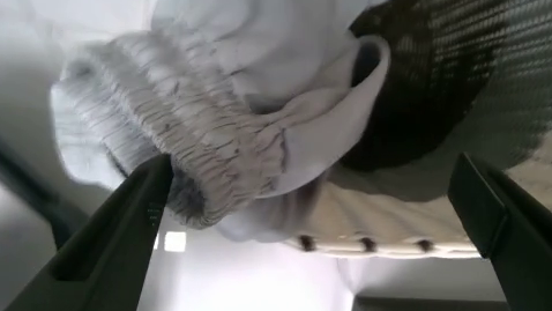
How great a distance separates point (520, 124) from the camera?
1.288 ft

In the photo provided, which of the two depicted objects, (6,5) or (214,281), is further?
(214,281)

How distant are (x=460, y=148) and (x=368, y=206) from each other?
25.1 cm

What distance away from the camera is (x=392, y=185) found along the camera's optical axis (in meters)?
0.382

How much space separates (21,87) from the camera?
53.6 cm

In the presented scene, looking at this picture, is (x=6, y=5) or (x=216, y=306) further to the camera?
(x=216, y=306)

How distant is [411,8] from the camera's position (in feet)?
2.034

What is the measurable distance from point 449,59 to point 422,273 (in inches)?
15.20

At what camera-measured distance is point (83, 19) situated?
0.545 metres

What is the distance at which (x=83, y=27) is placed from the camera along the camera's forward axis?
21.52 inches

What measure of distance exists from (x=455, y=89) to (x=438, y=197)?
0.291 meters

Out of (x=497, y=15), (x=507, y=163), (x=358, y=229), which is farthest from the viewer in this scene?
(x=497, y=15)

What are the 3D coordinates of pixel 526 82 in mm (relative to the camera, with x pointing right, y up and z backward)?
(292, 85, -429)

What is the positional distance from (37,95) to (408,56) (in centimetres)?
57.9

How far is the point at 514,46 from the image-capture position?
47.7 centimetres

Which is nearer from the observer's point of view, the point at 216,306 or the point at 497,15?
the point at 497,15

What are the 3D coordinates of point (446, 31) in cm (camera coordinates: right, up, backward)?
(27.5, 19.9, -60.1)

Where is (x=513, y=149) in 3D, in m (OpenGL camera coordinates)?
(0.241, 0.006, -0.371)

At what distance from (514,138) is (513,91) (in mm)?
87

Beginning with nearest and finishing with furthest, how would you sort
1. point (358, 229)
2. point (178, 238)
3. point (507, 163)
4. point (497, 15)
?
point (358, 229), point (507, 163), point (497, 15), point (178, 238)

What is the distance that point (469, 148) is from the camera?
1.443ft

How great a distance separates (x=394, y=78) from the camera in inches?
25.07

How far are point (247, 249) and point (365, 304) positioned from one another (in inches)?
9.37
